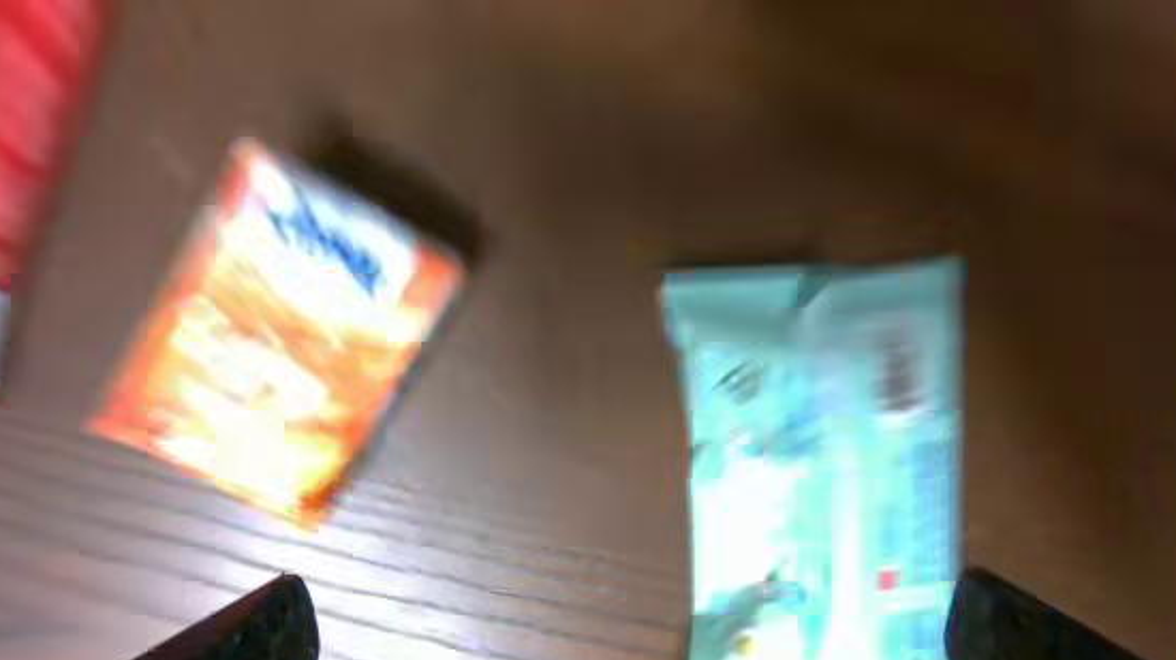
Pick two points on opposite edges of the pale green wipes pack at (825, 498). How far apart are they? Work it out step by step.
True size ≈ 7.5 cm
Opposite edges: (688, 503), (960, 494)
Size in the image = √((960 - 688)² + (503 - 494)²) = 272 px
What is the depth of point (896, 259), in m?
0.196
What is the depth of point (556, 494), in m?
0.191
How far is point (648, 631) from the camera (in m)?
0.201
